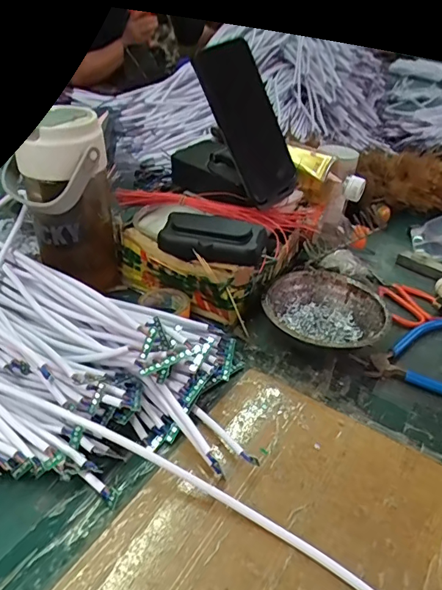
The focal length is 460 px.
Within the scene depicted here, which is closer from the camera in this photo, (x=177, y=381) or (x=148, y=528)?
(x=148, y=528)

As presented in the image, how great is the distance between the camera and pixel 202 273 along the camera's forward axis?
46.8 cm

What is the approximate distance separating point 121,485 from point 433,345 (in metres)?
0.354

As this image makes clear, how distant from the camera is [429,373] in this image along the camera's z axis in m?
0.454

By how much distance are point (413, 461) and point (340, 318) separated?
0.580 ft

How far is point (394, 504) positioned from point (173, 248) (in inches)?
11.63

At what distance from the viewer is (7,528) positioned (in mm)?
299

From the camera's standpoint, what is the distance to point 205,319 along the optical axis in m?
0.502

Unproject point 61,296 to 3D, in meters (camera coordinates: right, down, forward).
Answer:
(-0.146, 0.001, 0.422)

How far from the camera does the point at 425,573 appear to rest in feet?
0.980

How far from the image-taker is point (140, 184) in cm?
74.9

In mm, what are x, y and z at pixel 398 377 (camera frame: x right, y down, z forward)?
(172, 79, 446)

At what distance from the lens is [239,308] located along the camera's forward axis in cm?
48.0

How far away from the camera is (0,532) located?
29.7 cm

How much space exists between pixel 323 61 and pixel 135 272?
801mm

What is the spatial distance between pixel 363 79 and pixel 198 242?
0.822m

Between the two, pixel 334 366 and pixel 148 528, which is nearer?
pixel 148 528

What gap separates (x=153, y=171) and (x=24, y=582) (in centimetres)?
62.1

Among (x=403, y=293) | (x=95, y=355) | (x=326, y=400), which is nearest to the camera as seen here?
(x=95, y=355)

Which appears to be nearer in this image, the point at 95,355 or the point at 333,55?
the point at 95,355

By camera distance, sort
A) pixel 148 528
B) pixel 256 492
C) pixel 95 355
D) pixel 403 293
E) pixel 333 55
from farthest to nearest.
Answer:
1. pixel 333 55
2. pixel 403 293
3. pixel 95 355
4. pixel 256 492
5. pixel 148 528

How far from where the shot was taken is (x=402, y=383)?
0.443 meters

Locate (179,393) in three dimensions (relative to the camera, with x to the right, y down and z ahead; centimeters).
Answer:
(-3.4, 8.1, 37.8)
